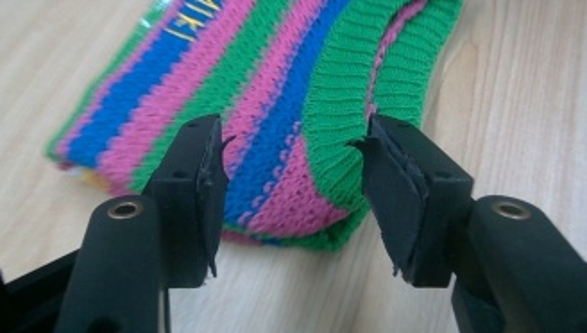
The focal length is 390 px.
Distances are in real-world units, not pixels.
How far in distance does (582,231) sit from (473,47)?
84 mm

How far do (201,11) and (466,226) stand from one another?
0.155 m

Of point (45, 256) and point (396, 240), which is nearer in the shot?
point (396, 240)

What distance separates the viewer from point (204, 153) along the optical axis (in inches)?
3.53

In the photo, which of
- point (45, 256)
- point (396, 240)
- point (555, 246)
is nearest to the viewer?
point (555, 246)

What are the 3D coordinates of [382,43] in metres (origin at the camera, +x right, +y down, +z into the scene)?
(0.037, -0.052, 0.166)

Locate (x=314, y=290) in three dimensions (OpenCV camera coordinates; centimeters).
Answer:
(0.7, 4.2, 13.3)

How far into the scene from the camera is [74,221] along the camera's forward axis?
16.1 cm

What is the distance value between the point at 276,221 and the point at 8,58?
8.24 inches

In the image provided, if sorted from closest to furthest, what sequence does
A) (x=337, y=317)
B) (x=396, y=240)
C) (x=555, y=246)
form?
(x=555, y=246), (x=396, y=240), (x=337, y=317)

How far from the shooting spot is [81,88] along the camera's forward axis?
0.659 ft

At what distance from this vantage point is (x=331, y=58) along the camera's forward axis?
164 millimetres

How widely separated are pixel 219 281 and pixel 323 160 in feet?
0.188

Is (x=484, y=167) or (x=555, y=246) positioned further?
(x=484, y=167)

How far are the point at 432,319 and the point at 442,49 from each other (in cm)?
11.3

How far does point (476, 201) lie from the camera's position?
0.076 metres

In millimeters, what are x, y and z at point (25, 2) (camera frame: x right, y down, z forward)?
(-185, -113, 251)

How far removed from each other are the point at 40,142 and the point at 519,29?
0.231 metres

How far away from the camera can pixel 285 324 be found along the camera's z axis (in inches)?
5.08

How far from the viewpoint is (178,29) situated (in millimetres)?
176

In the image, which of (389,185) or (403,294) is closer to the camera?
(389,185)

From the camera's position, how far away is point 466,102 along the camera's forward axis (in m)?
0.159

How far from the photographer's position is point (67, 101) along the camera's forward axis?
198mm
